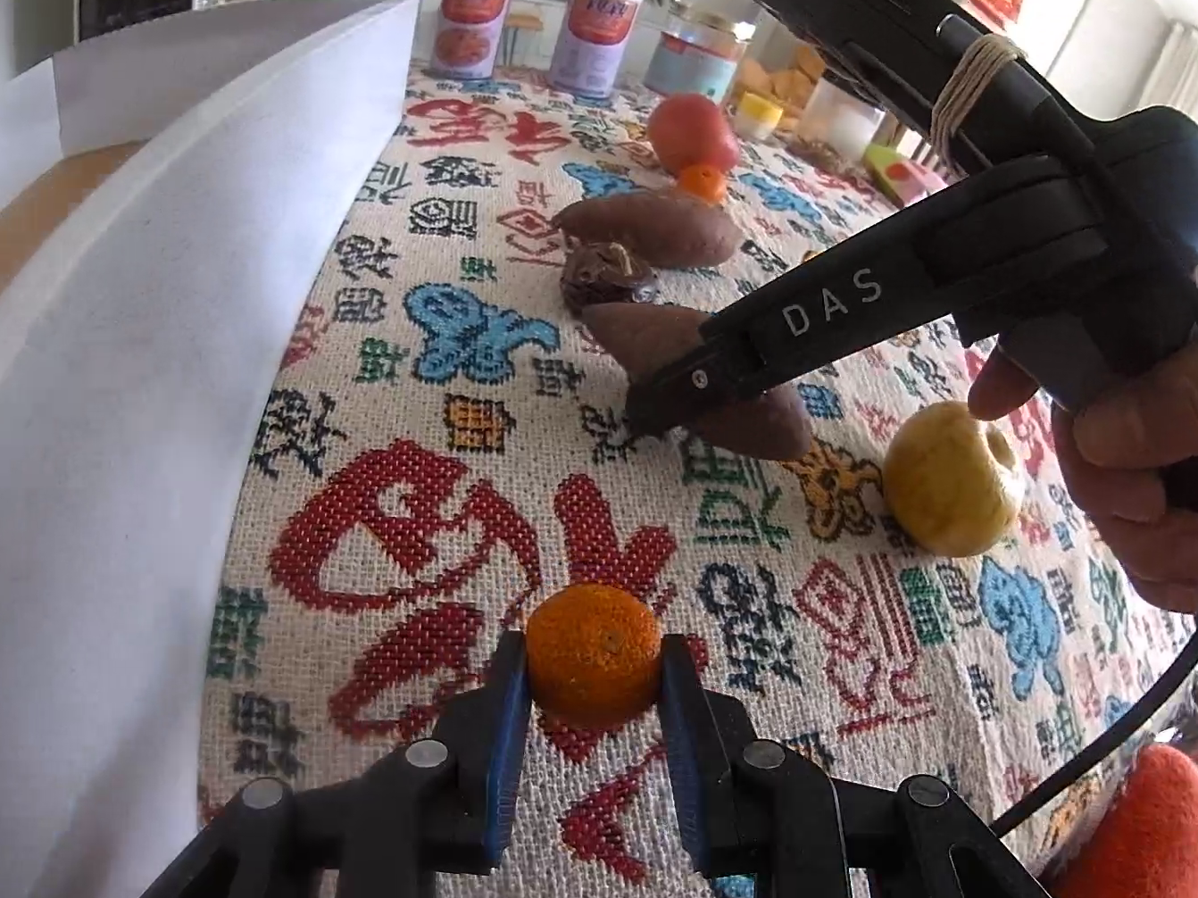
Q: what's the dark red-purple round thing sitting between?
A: two sweet-potato-like tubers
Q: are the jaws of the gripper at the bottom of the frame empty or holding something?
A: holding something
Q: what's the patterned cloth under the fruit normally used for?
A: covering a table
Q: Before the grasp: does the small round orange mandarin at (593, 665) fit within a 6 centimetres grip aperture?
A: Yes
